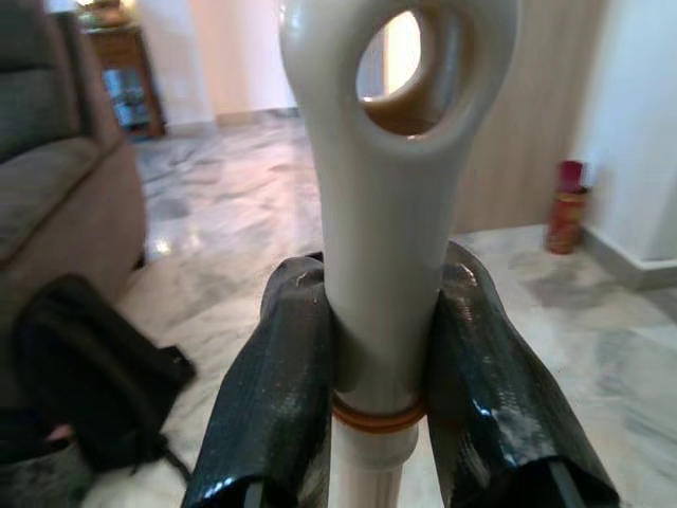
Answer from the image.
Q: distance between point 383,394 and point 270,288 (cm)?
It's about 3.0 centimeters.
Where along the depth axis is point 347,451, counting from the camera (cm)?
About 9.8 centimeters from the camera.
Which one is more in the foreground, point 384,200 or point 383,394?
I'd say point 384,200.
